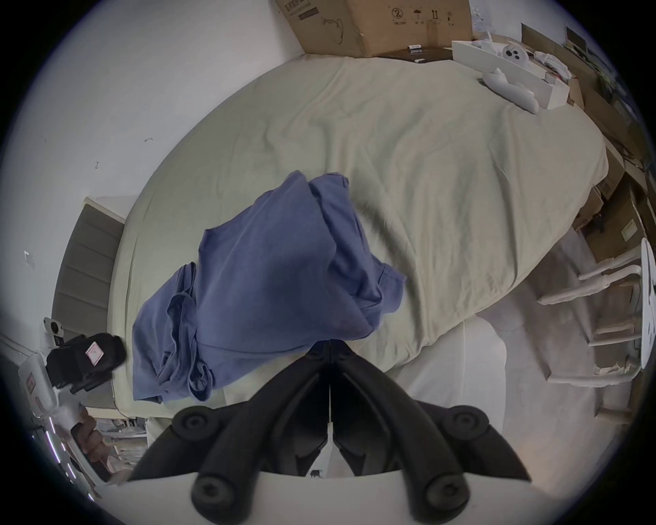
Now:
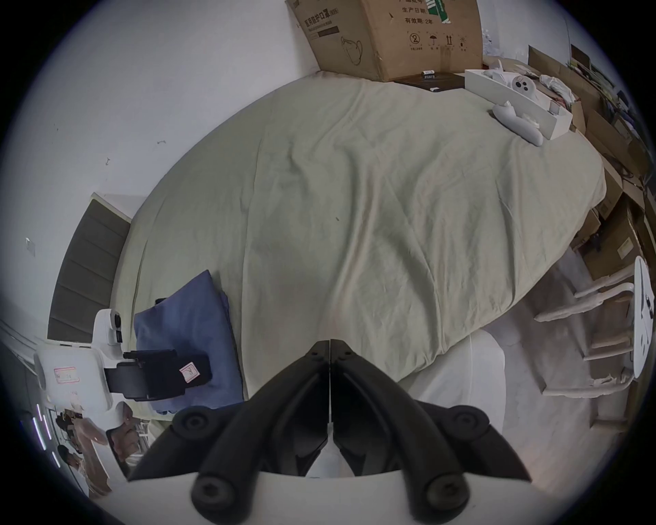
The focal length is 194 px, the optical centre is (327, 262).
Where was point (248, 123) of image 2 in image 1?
[230, 111]
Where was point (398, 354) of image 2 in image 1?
[375, 344]
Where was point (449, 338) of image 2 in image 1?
[437, 325]
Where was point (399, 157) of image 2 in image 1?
[378, 125]
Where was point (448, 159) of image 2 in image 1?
[432, 123]
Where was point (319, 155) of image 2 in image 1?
[294, 131]
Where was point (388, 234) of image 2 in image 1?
[363, 206]
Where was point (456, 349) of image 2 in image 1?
[447, 339]
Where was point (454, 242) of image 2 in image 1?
[441, 210]
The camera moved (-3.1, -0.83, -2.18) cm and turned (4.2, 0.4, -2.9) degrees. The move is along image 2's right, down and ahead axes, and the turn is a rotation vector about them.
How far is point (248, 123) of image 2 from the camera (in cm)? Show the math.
Same point in image 1: (230, 111)
Lens distortion: too large to triangulate
Estimated depth ≈ 53.0 cm
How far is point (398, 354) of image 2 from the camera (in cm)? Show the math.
Same point in image 1: (375, 344)
Lens distortion: too large to triangulate
Estimated depth ≈ 15.7 cm
